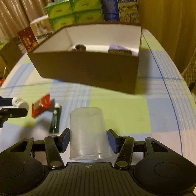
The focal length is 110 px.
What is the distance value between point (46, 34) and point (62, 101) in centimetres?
45.0

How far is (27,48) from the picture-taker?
553 millimetres

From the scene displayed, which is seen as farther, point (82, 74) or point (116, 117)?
point (82, 74)

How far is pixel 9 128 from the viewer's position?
0.26 metres

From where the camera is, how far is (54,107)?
0.29 metres

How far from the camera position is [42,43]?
0.35 metres

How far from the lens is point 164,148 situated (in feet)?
0.22

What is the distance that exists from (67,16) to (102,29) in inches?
8.02

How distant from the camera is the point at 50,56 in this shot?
0.27m

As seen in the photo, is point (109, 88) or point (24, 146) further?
point (109, 88)

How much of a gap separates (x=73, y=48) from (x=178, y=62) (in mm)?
812

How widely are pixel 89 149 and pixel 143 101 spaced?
204 millimetres

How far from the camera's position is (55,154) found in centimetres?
6.3

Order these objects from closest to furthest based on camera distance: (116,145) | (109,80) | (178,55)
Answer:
(116,145) → (109,80) → (178,55)

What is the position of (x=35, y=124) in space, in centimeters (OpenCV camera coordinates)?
(-16.9, 7.2, 26.4)

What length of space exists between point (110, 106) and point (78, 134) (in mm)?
160

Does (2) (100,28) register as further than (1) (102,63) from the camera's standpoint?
Yes

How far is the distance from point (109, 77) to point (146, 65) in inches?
6.98

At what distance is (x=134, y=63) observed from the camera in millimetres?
206

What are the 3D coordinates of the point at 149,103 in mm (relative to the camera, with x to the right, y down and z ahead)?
(128, 13, 260)

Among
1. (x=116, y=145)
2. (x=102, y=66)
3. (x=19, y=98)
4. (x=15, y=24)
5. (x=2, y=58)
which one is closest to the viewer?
(x=116, y=145)

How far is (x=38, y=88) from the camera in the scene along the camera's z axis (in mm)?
356

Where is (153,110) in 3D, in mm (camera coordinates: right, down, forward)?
(134, 29, 246)
